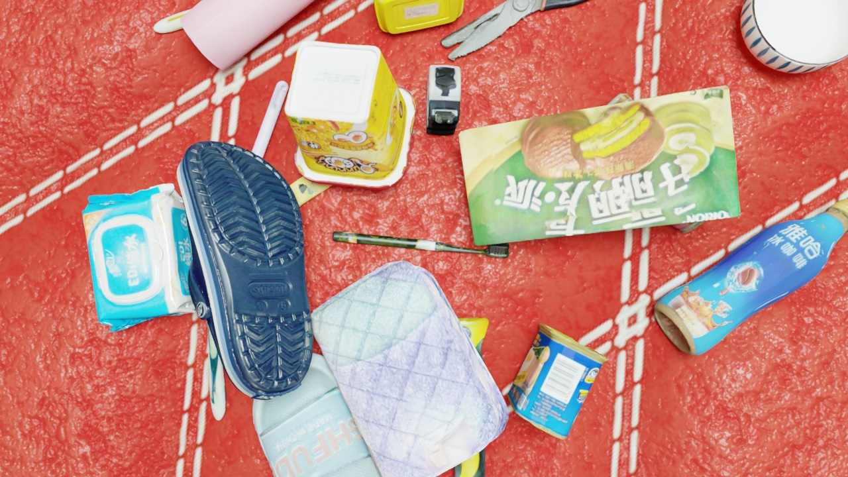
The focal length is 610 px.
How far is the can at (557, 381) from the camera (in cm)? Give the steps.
Edges: (574, 339), (530, 423)
Physical size parallel to the image plane ≈ 9.0 cm
Apparent size = sqrt((574 - 530)^2 + (423 - 339)^2) = 95 px
Distance from the camera = focal length * physical size / apparent size = 610 * 9.0 / 95 = 57.8 cm
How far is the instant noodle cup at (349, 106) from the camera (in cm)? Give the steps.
Edges: (349, 44), (349, 185)
Physical size parallel to the image plane ≈ 13.5 cm
Apparent size = 185 - 44 = 141 px
Distance from the camera = focal length * physical size / apparent size = 610 * 13.5 / 141 = 58.4 cm
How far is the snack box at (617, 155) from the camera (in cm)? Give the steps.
Edges: (466, 189), (734, 150)
Physical size parallel to the image plane ≈ 25.4 cm
Apparent size = sqrt((734 - 466)^2 + (189 - 150)^2) = 271 px
Distance from the camera = focal length * physical size / apparent size = 610 * 25.4 / 271 = 57.2 cm
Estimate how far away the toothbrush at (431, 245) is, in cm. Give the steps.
Edges: (332, 238), (508, 250)
Physical size parallel to the image plane ≈ 18.4 cm
Apparent size = sqrt((508 - 332)^2 + (250 - 238)^2) = 176 px
Distance from the camera = focal length * physical size / apparent size = 610 * 18.4 / 176 = 63.8 cm
